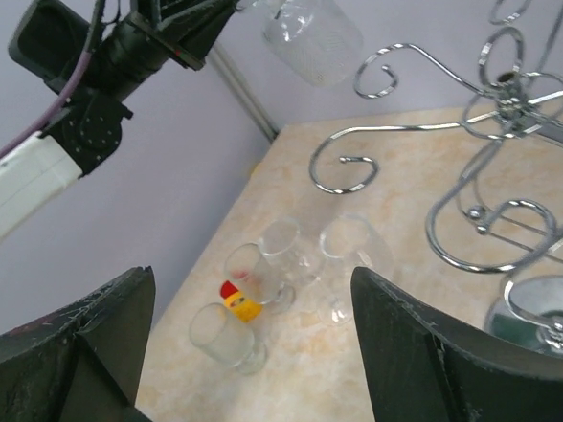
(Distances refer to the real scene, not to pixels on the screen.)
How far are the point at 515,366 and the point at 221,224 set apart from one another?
86.4cm

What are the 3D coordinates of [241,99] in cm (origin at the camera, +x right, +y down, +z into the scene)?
(-9.7, -26.8, 100.1)

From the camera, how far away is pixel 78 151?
39.9 centimetres

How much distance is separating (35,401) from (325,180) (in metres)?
0.777

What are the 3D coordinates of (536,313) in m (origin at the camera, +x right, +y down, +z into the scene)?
(0.277, 0.111, 0.458)

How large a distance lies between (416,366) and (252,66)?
915 millimetres

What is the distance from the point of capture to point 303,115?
3.238ft

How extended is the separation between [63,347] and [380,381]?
8.1cm

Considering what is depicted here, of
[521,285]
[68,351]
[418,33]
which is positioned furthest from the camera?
[418,33]

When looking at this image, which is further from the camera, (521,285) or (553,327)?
(521,285)

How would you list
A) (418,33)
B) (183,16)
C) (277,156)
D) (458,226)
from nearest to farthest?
(183,16)
(458,226)
(418,33)
(277,156)

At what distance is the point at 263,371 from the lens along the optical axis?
2.006 ft

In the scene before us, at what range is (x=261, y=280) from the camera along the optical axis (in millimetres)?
699

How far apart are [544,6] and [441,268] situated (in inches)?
14.99

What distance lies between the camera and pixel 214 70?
949 mm

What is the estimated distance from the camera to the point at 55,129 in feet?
1.266

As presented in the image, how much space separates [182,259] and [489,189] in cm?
62.3

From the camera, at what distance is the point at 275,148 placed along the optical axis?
1000 millimetres

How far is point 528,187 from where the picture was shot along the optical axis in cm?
58.8

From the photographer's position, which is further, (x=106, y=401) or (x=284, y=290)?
(x=284, y=290)

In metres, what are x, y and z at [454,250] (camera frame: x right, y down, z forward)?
(0.238, 0.055, 0.583)

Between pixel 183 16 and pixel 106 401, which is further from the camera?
pixel 183 16

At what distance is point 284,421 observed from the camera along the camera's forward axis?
1.789 feet
